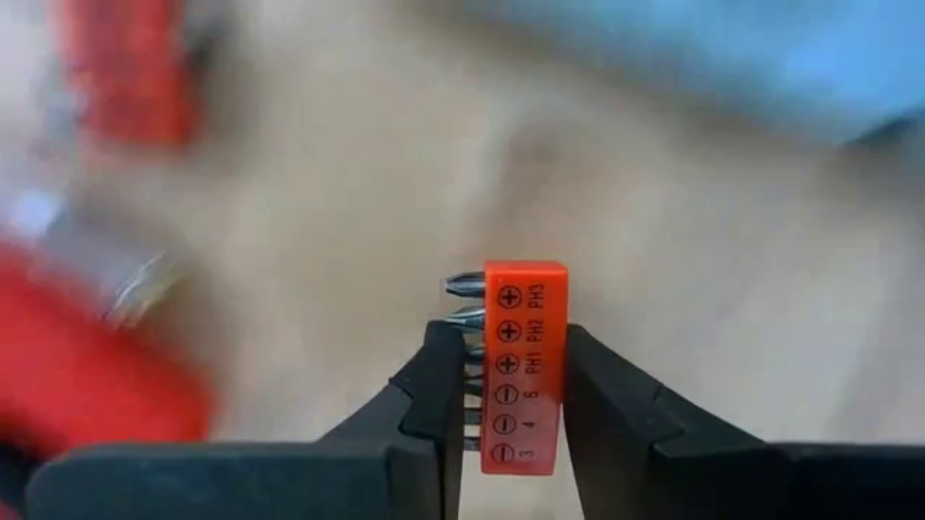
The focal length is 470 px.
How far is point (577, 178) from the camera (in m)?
0.114
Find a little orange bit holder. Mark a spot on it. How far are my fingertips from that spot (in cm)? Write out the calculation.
Where the fingertips would meet: at (509, 346), depth ≈ 11.0 cm
Little orange bit holder: at (522, 360), depth ≈ 9.8 cm
Ahead = object depth - fingertip depth = 9.8 - 11.0 = -1.2 cm
Right of the fingertips ≈ 0.2 cm
Down from the fingertips ≈ 0.1 cm
Total distance = sqrt(ahead^2 + right^2 + down^2) = sqrt((-1.2)^2 + 0.2^2 + 0.1^2) = 1.2 cm
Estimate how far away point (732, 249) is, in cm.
12.7
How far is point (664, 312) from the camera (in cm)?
12.8
